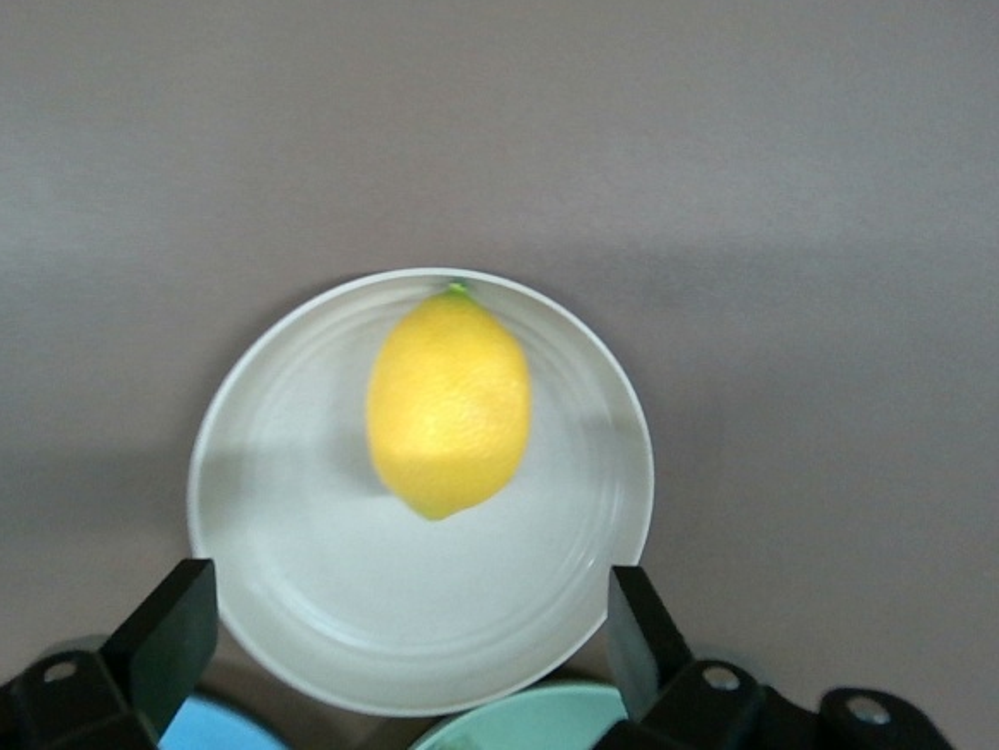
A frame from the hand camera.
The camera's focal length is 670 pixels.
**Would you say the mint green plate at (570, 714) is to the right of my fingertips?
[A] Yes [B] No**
A

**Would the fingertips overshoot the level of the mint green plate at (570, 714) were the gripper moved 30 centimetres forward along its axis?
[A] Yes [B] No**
A

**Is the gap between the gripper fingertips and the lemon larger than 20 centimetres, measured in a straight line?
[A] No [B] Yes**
A

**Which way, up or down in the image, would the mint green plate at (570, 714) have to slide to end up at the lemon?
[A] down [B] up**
B

